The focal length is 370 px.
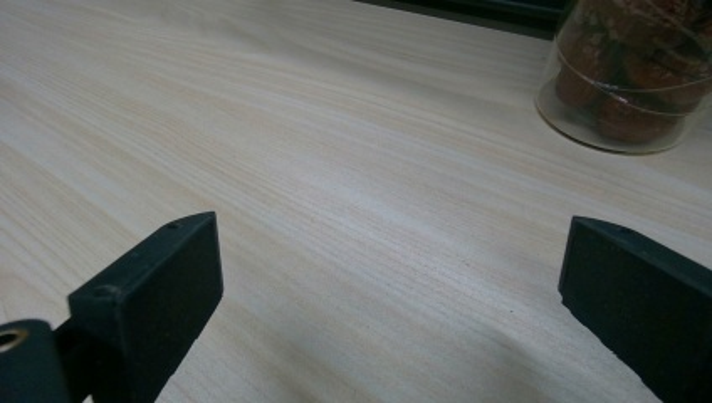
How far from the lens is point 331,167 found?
16.1cm

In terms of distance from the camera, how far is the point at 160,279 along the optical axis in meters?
0.063

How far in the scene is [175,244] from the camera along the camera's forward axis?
69mm

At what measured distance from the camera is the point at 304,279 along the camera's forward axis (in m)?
0.127

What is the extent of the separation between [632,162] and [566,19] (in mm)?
65

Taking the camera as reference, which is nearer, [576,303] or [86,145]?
[576,303]

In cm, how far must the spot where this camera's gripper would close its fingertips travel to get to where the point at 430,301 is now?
3.0

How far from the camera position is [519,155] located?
0.158 meters

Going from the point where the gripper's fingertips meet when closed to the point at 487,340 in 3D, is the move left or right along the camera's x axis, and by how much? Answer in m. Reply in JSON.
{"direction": "right", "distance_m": 0.032}

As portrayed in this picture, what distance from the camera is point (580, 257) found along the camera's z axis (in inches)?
3.22

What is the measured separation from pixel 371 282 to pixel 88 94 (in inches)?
8.06

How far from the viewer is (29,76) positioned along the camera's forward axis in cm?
22.9

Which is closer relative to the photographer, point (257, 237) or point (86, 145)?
point (257, 237)

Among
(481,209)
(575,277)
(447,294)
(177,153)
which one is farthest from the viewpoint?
(177,153)

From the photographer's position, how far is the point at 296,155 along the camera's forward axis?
16.7 centimetres

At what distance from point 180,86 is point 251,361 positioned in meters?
0.168

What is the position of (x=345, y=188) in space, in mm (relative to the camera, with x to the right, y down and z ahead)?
(-4, -6, 153)

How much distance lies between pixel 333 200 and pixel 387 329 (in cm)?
5.7

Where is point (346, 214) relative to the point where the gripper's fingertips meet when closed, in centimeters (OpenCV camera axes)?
(-1.2, -0.4, 3.2)

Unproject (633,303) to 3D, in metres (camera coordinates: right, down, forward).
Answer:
(0.054, 0.019, 0.070)

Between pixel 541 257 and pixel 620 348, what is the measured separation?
0.184 feet

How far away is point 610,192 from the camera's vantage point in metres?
0.143

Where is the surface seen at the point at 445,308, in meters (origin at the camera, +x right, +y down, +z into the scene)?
(0.030, 0.034, 0.118)

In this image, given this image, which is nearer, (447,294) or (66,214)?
(447,294)

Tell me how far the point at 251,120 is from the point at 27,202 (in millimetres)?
104

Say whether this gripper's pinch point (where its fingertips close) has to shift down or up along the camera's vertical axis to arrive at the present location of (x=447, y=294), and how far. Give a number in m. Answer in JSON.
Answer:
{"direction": "down", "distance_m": 0.022}

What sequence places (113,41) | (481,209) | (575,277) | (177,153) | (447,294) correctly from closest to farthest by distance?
(575,277) → (447,294) → (481,209) → (177,153) → (113,41)
